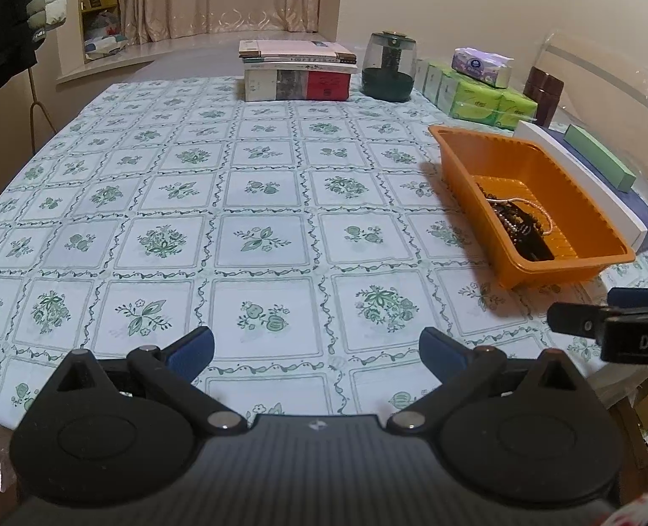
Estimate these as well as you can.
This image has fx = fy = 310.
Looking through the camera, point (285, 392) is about 197mm away.
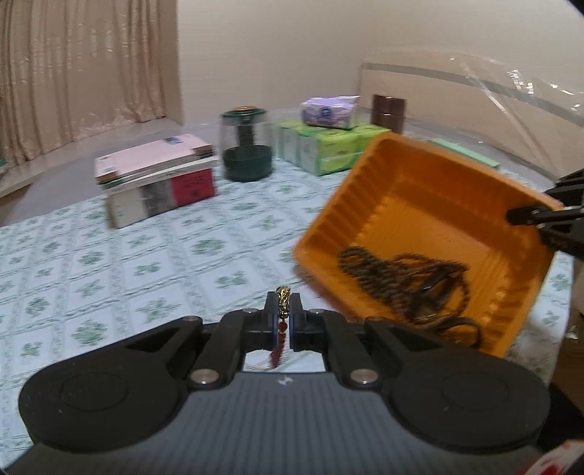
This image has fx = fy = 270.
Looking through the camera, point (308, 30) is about 1297mm away.
